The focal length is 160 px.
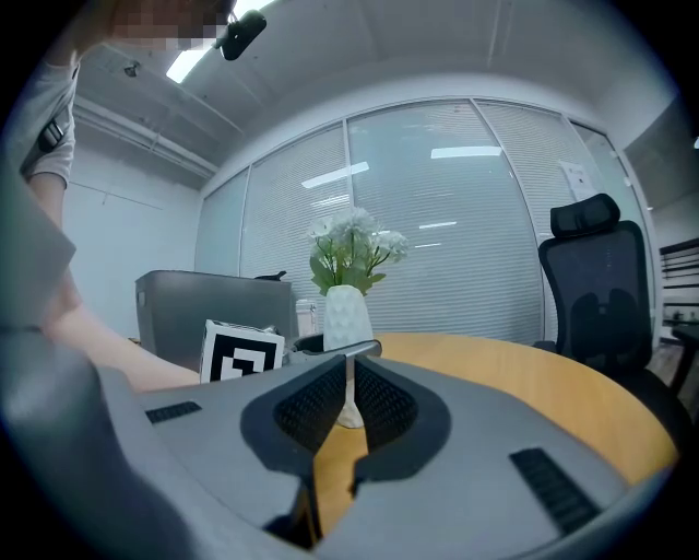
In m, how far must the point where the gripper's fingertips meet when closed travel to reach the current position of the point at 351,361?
0.062

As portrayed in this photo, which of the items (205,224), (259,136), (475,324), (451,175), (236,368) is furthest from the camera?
(205,224)

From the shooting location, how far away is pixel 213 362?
9.7 centimetres

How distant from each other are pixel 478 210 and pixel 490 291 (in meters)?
0.442

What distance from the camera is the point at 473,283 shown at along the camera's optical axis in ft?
2.411

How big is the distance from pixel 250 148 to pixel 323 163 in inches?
46.91

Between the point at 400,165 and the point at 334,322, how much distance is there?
3.551 ft

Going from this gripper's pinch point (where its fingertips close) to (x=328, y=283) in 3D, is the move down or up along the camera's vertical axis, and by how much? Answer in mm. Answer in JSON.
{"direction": "up", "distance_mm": 43}

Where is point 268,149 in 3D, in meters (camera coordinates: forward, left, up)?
(1.325, 0.840, 1.291)

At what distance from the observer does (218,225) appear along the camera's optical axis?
1482mm

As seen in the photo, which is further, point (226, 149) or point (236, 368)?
point (226, 149)

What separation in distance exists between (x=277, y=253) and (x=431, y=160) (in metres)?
1.222

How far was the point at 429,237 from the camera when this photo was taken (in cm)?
82.8

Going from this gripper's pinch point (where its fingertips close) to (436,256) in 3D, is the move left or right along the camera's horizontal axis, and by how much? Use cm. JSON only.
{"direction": "right", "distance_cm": 45.8}

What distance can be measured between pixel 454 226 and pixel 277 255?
1168 mm

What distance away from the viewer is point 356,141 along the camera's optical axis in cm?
102.2

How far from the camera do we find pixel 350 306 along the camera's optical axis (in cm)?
20.3

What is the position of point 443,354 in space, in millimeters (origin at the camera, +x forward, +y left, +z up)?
(402, -262, -220)

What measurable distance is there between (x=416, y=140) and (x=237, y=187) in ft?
5.745

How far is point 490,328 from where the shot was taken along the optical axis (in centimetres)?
68.3

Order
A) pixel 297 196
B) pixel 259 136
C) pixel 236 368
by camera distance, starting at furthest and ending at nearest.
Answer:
pixel 259 136, pixel 297 196, pixel 236 368

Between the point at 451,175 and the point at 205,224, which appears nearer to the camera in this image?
the point at 451,175

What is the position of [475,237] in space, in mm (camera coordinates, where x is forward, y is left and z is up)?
(741, -662, 205)

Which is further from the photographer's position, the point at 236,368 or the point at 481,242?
the point at 481,242

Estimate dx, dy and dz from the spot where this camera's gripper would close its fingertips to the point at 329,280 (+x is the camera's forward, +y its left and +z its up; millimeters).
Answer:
(120, 23, 47)

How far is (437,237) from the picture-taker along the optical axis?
0.813 meters

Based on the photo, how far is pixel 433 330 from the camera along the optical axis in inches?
31.04
